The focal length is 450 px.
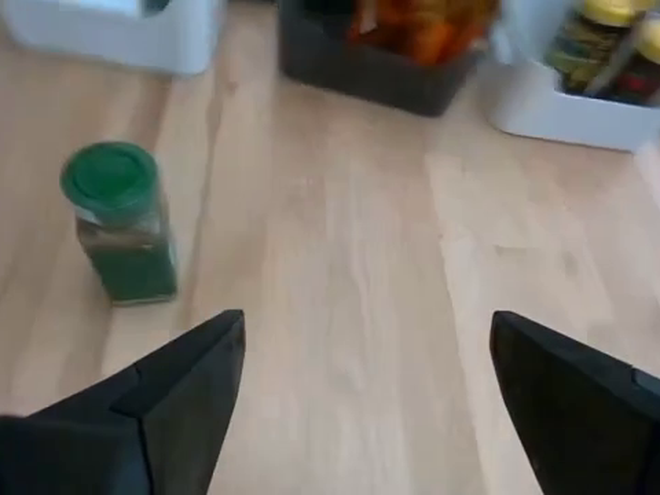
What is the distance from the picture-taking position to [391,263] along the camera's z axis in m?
0.346

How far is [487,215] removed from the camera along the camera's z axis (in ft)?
1.280

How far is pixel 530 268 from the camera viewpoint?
14.44 inches

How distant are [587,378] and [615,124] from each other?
46.1cm

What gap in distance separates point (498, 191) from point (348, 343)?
0.210m

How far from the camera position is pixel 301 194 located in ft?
1.200

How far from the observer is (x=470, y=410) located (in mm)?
295

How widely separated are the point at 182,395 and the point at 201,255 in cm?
26.0

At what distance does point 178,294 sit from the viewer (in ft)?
0.985

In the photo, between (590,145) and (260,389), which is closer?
(260,389)

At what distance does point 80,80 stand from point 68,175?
234mm

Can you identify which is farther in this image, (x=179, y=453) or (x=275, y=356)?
(x=275, y=356)

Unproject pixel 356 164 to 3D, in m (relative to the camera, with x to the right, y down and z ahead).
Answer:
(0.024, -0.073, 0.395)

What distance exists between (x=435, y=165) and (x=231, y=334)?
0.352 metres

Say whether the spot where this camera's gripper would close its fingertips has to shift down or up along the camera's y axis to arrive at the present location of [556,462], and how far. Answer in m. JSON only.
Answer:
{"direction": "down", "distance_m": 0.020}

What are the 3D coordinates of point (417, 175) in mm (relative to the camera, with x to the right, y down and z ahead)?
(78, -64, 400)

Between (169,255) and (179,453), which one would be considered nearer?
(179,453)

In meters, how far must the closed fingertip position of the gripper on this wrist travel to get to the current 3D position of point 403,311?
0.222

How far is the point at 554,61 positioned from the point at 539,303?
25.1 cm

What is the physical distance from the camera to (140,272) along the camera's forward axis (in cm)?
25.8

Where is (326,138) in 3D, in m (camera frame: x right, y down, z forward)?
(-0.003, -0.099, 0.406)

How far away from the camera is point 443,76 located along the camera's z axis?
405 millimetres

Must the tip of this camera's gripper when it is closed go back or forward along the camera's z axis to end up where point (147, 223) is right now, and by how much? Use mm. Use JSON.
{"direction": "forward", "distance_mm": 117}

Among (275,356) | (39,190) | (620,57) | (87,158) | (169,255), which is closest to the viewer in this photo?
(87,158)

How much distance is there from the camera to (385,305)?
0.325m

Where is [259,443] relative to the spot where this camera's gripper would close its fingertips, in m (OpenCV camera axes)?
(-0.051, 0.096, 0.152)

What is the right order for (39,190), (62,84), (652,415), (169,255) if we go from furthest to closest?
(62,84)
(39,190)
(169,255)
(652,415)
